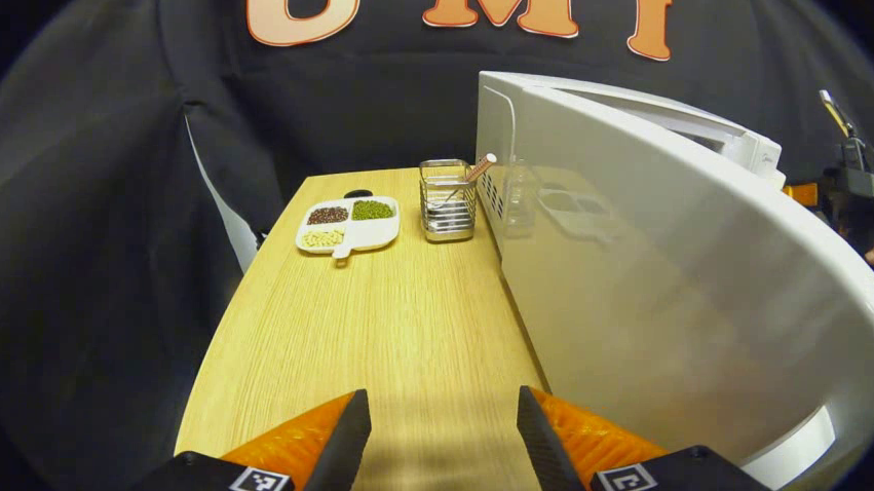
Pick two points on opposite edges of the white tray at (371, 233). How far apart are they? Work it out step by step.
Actual span ≈ 16.8 cm
Edge pixels: (296, 234), (399, 221)
Span in pixels = sqrt((399 - 296)^2 + (234 - 221)^2) = 104 px
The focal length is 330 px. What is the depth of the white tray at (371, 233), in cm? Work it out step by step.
Depth = focal length * actual span / span in pixels = 330 * 16.8 / 104 = 53.3 cm
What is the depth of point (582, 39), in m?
0.565
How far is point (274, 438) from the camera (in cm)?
9.1
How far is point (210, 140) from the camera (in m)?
0.671
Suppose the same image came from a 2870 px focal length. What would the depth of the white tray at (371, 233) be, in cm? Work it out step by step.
Depth = focal length * actual span / span in pixels = 2870 * 16.8 / 104 = 463.6 cm
